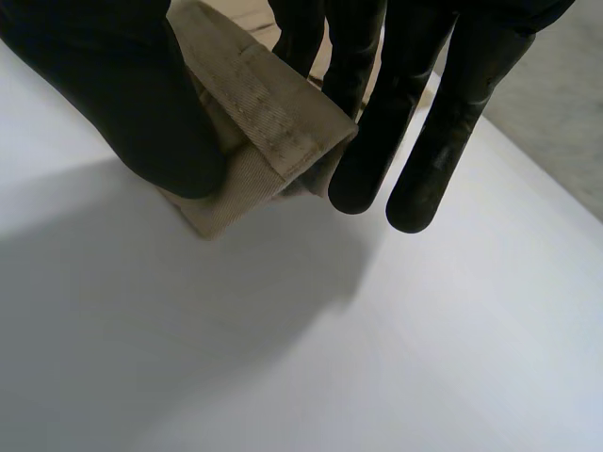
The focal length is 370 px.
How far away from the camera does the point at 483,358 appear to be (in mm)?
301

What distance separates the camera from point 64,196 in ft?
0.724

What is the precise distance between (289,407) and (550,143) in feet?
1.818

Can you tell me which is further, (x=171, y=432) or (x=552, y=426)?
(x=552, y=426)

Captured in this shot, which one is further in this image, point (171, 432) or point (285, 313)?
point (285, 313)

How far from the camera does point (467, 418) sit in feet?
0.873

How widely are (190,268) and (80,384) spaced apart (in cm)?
8.3

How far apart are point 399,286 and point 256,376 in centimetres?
13.7

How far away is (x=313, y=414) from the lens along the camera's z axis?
22.4cm

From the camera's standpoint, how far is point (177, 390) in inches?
7.90

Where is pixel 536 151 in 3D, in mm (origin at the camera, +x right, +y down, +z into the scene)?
(364, -110, 563)

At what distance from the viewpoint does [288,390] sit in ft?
0.737

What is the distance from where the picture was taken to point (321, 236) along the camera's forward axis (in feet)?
0.944

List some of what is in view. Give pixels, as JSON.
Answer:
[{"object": "stitched waistband", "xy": [272, 121]}]

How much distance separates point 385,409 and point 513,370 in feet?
0.456

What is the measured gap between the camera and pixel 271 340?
23.4 cm

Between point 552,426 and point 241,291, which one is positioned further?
point 552,426

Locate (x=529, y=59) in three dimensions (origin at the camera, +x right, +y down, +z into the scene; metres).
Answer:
(0.332, -0.234, 0.526)
